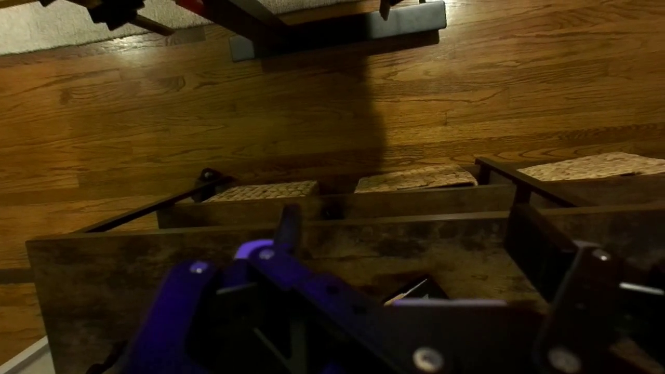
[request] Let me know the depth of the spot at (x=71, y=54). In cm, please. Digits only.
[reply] 139.8
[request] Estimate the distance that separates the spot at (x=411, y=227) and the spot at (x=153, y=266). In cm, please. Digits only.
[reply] 41.2
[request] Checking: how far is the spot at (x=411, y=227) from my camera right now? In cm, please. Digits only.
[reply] 54.5
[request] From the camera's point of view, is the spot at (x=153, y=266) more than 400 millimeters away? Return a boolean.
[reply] true
